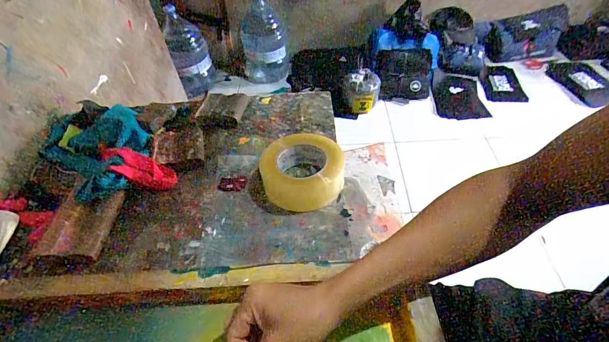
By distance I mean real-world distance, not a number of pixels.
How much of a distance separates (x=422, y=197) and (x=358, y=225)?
3.881 feet

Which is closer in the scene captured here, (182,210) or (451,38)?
(182,210)

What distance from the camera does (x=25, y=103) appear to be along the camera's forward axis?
0.641 m

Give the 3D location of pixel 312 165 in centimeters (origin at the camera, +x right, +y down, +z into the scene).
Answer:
(1.4, -0.9, 58.3)

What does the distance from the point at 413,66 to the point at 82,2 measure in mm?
1364

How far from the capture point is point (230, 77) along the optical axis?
197.4cm

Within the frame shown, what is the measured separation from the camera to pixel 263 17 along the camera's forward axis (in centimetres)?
166.2

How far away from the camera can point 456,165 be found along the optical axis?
5.205ft

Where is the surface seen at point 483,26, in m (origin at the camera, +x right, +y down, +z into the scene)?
(0.899, -0.727, 1.756)

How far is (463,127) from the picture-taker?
1.556 m

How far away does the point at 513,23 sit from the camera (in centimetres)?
175.2

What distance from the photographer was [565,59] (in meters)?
1.756

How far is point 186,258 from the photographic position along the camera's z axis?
49.3 cm

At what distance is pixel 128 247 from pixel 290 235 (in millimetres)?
232

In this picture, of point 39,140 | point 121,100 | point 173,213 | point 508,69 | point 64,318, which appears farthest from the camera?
point 508,69

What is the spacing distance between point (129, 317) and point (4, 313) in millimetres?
146

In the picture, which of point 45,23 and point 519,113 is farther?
point 519,113

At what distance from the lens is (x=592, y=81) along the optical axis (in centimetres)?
167.8

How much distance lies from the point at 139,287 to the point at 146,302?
0.020 m

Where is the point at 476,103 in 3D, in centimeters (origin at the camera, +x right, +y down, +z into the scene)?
(84.0, -33.1, 171.1)

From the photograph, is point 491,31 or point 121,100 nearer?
point 121,100

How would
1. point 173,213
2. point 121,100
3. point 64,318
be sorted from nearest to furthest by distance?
point 64,318, point 173,213, point 121,100

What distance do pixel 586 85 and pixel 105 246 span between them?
2.066 m
